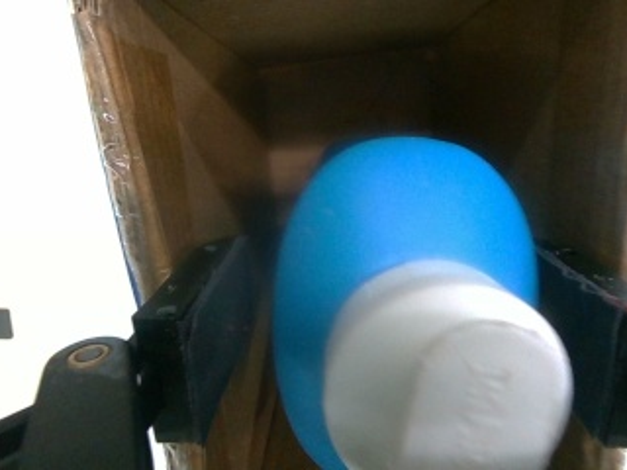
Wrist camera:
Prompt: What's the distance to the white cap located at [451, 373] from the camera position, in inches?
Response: 2.1 inches

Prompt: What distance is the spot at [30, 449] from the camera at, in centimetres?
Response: 5.2 centimetres

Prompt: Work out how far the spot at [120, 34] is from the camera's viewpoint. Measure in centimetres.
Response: 7.8 centimetres

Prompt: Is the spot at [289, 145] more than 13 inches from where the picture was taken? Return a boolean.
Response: false

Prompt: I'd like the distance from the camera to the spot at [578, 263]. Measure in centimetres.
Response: 7.5 centimetres

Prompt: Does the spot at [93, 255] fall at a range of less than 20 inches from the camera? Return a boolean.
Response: true

